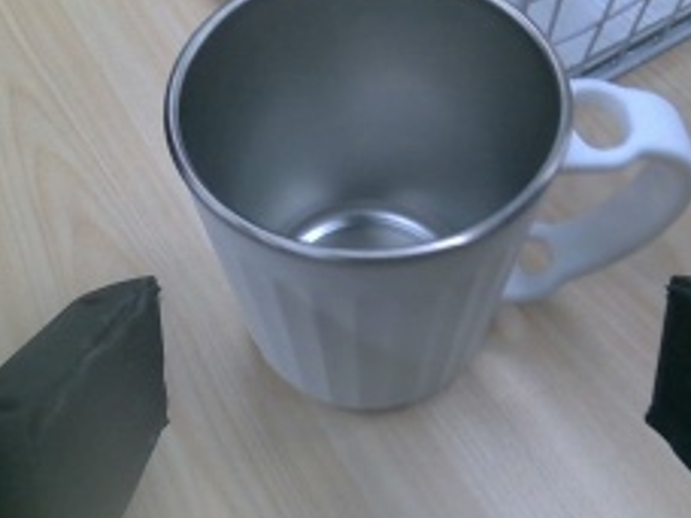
Is the spot at (465, 74) in excess of 10 in from the lens?
(A) No
(B) Yes
(A) No
Given the spot at (137, 180) and the spot at (316, 352), return the one closer to the camera.
(A) the spot at (316, 352)
(B) the spot at (137, 180)
(A) the spot at (316, 352)
Which would the camera see as farther away: the spot at (683, 516) or the spot at (295, 316)?
(A) the spot at (295, 316)
(B) the spot at (683, 516)
(B) the spot at (683, 516)
How far is it from the spot at (137, 180) over to the spot at (219, 398)?
(A) 1.8 in
(B) 2.6 in
(C) 3.9 in
(C) 3.9 in
Does the spot at (219, 398) lie beyond 4 in of the camera?
(A) No
(B) Yes
(B) Yes
If I'm looking through this camera, how far away is the spot at (377, 201)?
(A) 2.8 in
(B) 5.1 in
(C) 9.2 in
(C) 9.2 in
